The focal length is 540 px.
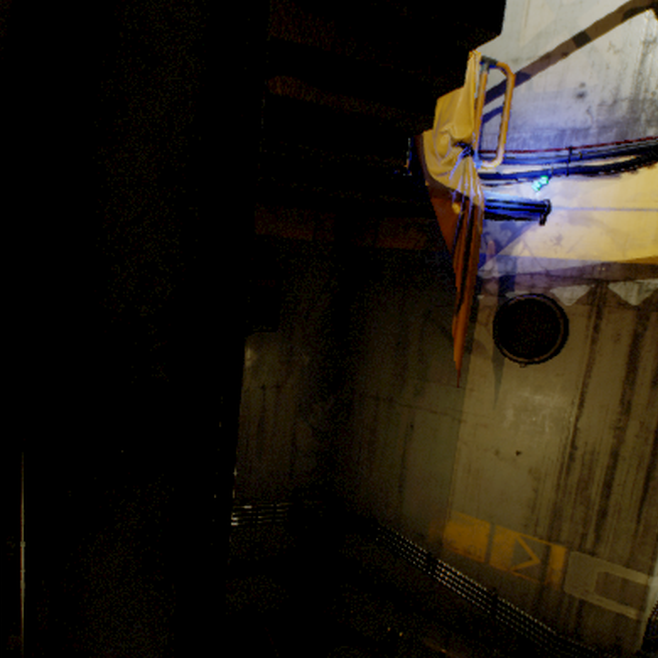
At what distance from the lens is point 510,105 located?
6.21 meters

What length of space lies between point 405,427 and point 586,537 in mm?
2485

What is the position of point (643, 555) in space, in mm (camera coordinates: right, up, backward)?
(3448, -2522, -5884)

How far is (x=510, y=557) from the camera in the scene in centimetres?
664

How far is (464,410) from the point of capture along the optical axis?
6922 millimetres

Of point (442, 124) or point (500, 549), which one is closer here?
point (442, 124)

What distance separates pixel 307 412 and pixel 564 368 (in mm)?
3456

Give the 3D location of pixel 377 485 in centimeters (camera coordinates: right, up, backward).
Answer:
(68, -227, -761)

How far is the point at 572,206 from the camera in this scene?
6253 millimetres

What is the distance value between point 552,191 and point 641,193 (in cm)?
88

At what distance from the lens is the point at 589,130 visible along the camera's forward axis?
6.16m

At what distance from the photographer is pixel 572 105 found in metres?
6.25

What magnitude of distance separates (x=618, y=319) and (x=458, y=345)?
1.74 m

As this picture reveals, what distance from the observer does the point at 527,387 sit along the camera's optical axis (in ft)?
21.4

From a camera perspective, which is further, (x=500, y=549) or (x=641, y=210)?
(x=500, y=549)

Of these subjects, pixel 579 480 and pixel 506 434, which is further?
pixel 506 434

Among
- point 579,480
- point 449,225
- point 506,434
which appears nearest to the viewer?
point 449,225

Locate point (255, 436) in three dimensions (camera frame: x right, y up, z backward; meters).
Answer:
(-1.05, -1.56, -7.55)

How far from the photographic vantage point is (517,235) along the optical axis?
21.5ft

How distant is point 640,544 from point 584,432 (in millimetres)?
1318

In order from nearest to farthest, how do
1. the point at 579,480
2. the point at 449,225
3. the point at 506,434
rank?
the point at 449,225 < the point at 579,480 < the point at 506,434

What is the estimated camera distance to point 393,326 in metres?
7.43

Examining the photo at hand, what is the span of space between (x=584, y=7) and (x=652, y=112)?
4.53 feet
